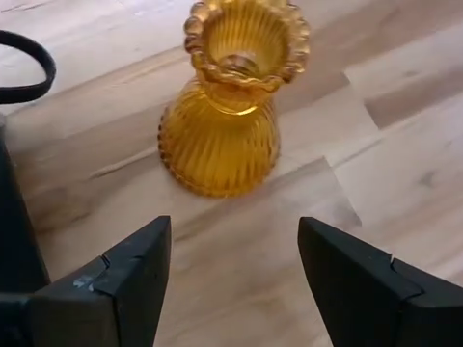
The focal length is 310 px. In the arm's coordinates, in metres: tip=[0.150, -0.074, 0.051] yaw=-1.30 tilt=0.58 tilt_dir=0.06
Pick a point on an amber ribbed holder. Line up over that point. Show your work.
Amber ribbed holder: at (248, 34)
Where the gripper would land: (209, 236)
Gap right in the picture ≈ 0.001 m
Gap up in the picture ≈ 0.065 m
Picture right, in the arm's axes = (cos(yaw), sin(yaw)) = (cos(-1.30), sin(-1.30)) = (0.267, -0.964)
Picture up, in the arm's axes = (-sin(yaw), cos(yaw)) = (0.964, 0.267)
Move = gap right × picture right + gap up × picture up = 0.001 × (0.267, -0.964) + 0.065 × (0.964, 0.267) = (0.063, 0.016) m
Goal = tip + move = (0.150, -0.074) + (0.063, 0.016) = (0.213, -0.058) m
Length of the move = √(0.063² + 0.016²) = 0.065 m
Lined up before the move (within 0.02 m)? 0.065 ≥ 0.02, so no
